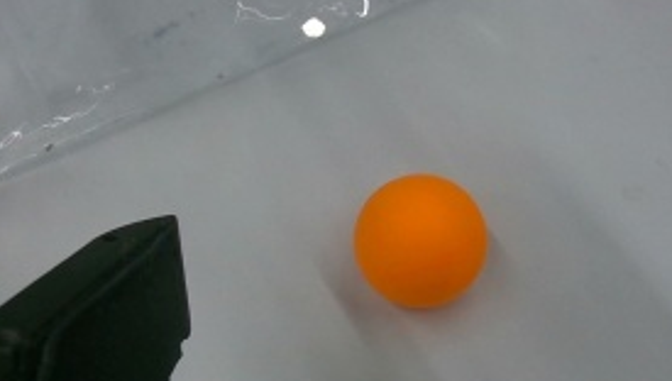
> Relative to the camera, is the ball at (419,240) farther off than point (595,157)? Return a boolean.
False
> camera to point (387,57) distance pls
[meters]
0.215m.
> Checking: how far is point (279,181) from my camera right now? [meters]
0.190m.
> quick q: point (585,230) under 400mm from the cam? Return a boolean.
True
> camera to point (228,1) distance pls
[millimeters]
230mm.
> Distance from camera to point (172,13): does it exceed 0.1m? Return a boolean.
True
